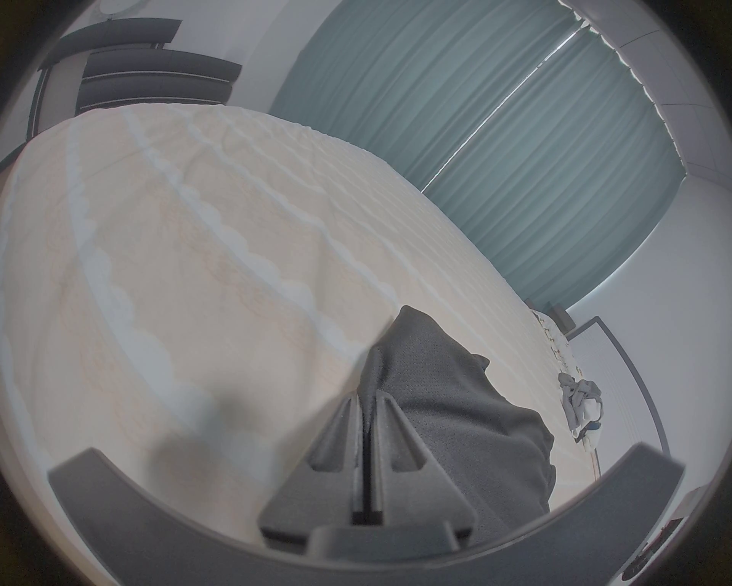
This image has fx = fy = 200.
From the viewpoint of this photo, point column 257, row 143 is 0.214 meters away.
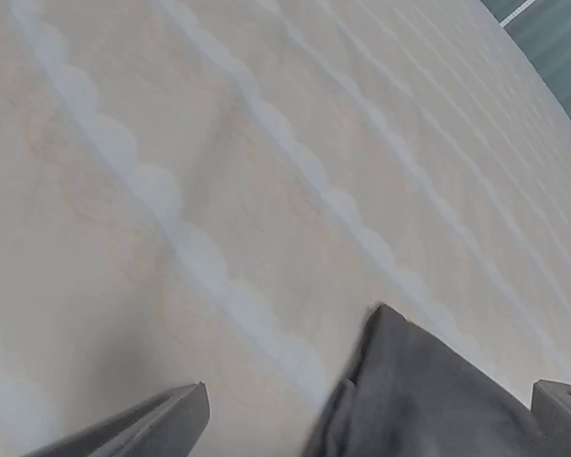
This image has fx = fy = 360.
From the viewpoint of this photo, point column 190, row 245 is 0.134 meters away.
